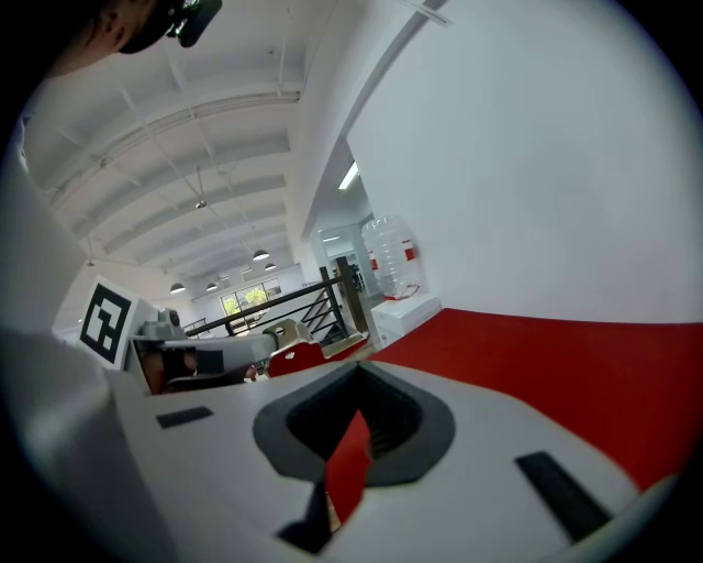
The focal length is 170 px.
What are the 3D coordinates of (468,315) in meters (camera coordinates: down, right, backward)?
(0.164, 0.528, -0.671)

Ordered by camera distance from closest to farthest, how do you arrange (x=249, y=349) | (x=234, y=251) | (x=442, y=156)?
1. (x=249, y=349)
2. (x=442, y=156)
3. (x=234, y=251)

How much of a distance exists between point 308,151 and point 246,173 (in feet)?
7.77

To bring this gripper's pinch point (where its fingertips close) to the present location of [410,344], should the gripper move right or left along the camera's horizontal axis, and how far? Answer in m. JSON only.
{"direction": "right", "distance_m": 0.239}

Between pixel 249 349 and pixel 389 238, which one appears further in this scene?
pixel 389 238

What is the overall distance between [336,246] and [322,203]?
2.71 m

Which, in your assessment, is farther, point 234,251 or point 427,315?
point 234,251

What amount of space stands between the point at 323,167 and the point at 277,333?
1.88 metres

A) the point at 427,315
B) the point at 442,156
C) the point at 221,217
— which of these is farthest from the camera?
the point at 221,217

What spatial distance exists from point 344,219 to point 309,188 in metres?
2.79

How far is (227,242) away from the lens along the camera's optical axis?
4862 millimetres

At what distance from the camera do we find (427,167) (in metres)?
0.65

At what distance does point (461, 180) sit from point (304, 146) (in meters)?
2.23

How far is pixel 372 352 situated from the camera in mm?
2092

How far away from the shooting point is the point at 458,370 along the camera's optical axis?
1.334 ft

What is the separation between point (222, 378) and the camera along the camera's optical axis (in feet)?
0.36

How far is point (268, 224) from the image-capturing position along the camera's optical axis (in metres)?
5.28

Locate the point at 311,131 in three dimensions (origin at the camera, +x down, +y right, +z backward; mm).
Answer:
(-1709, -493, -1505)

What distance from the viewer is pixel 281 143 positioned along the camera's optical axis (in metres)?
2.48

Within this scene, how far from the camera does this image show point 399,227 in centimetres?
80.9

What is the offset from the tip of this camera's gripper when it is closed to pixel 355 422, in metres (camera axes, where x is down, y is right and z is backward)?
(0.316, 0.010, -0.243)

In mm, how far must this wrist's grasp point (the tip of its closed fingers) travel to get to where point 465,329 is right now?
678

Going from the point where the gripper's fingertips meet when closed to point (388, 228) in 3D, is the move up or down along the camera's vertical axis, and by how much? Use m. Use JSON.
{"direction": "up", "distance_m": 0.310}

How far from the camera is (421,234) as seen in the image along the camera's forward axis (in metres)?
0.83

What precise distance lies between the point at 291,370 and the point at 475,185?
773 mm

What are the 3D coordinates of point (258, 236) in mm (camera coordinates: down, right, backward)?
(-1498, -3351, -5266)

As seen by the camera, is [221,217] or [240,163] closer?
[240,163]
